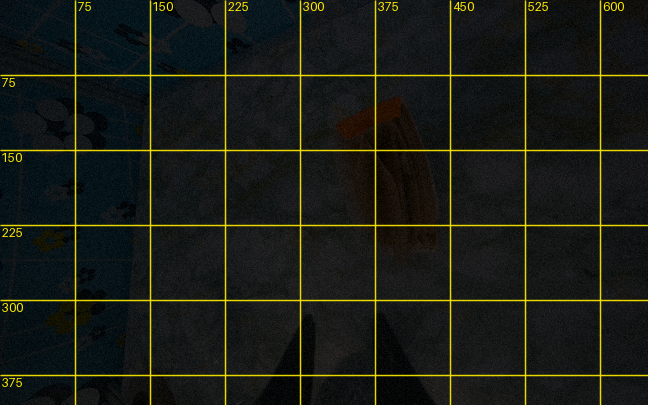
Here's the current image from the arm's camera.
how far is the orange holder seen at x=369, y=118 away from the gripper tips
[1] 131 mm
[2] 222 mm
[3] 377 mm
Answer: 1
